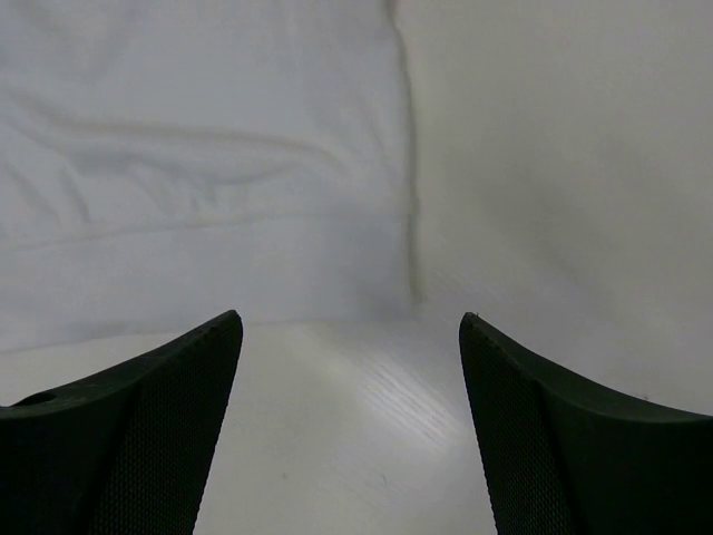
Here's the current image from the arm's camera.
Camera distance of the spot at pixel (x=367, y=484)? ~31.3 centimetres
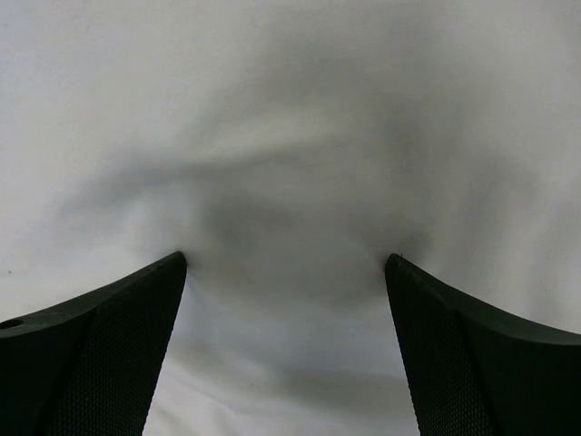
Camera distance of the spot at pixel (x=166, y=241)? ~14.6 centimetres
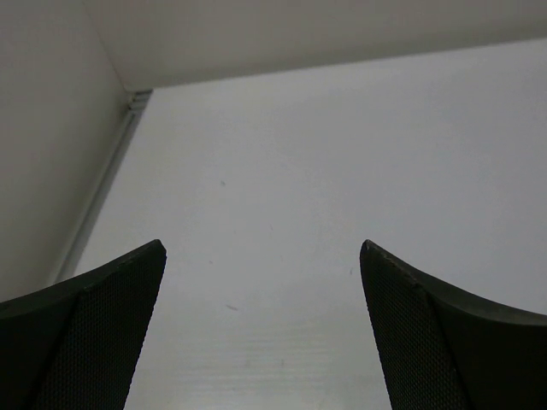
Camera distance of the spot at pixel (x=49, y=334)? ~7.3 centimetres
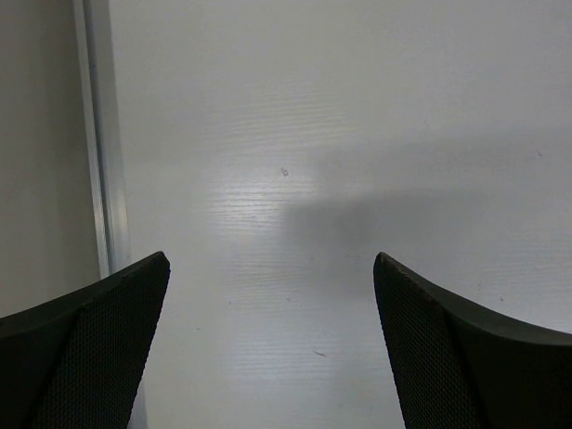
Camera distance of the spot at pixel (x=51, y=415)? ~7.6 centimetres
